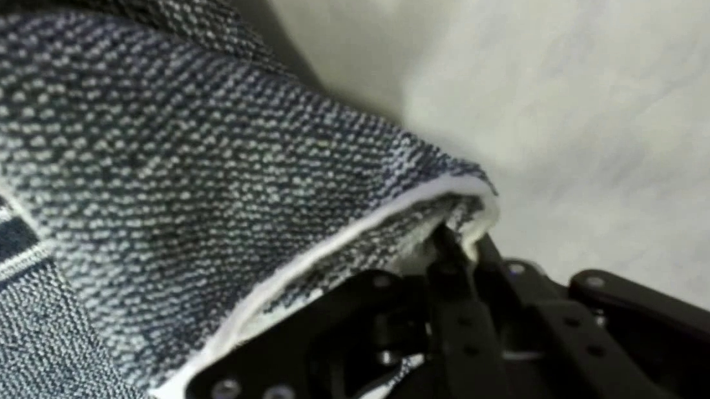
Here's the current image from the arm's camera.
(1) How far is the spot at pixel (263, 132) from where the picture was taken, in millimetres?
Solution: The camera is 160 millimetres from the spot at pixel (263, 132).
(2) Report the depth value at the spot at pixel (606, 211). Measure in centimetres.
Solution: 28.3 centimetres or so.
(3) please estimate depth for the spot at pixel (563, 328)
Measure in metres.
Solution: It's about 0.094 metres away.
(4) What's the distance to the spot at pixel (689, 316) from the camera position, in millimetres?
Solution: Approximately 103 millimetres.
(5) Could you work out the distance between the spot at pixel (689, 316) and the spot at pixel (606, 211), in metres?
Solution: About 0.197 metres, straight-line.
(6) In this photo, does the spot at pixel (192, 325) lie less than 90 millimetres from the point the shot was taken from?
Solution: Nope
